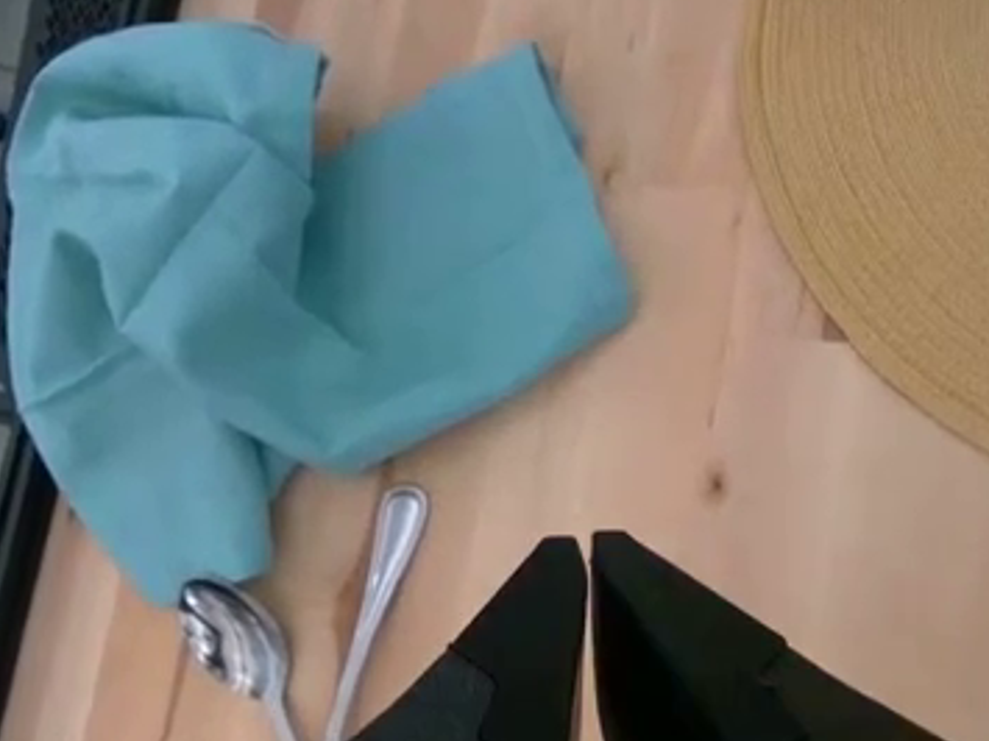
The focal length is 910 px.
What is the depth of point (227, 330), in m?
0.354
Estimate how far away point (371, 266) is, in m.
0.397
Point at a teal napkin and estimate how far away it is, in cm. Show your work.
Position in the image: (285, 305)
Edge pixels: (21, 410), (538, 56)
Apparent span = √((538 − 21)² + (410 − 56)²) = 627 px
Physical span ≈ 27.7 cm
Distance = focal length × physical span / apparent span = 910 × 27.7 / 627 = 40.2 cm
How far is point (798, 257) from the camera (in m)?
0.342
